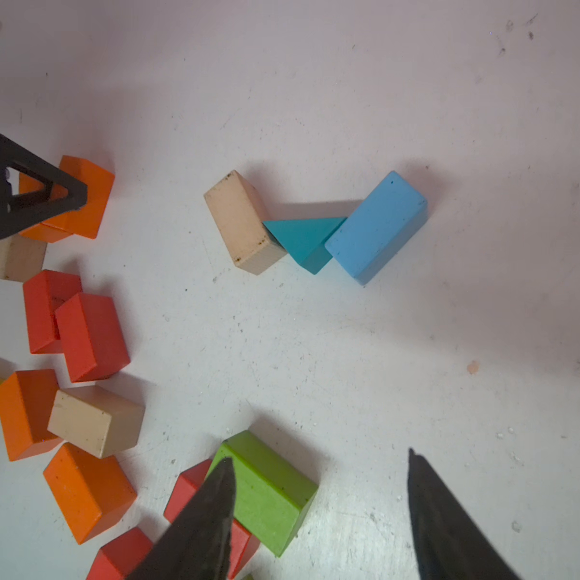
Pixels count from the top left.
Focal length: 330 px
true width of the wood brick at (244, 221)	3.3 cm
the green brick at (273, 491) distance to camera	18.5 cm
